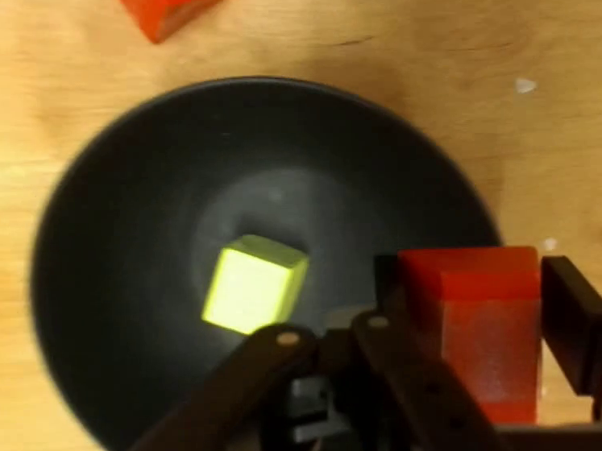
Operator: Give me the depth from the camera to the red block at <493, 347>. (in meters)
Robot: 0.138m
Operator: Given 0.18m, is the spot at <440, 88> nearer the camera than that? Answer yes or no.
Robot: No
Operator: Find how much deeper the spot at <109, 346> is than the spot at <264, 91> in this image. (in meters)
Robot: 0.058m
